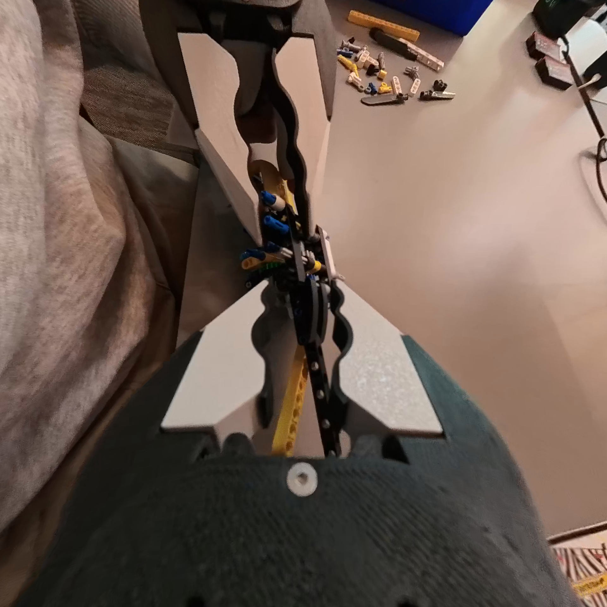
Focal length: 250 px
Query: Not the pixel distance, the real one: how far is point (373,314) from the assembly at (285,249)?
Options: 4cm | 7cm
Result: 7cm
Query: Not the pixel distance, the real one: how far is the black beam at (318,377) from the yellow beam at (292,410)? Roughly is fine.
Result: 2cm
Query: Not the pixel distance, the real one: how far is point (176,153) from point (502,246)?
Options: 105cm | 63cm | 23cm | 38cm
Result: 105cm
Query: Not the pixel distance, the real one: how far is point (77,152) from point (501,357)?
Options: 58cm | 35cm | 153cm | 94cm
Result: 35cm
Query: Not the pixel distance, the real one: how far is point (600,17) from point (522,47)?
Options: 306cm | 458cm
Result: 306cm
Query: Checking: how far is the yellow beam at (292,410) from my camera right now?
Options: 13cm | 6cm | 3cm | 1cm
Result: 13cm
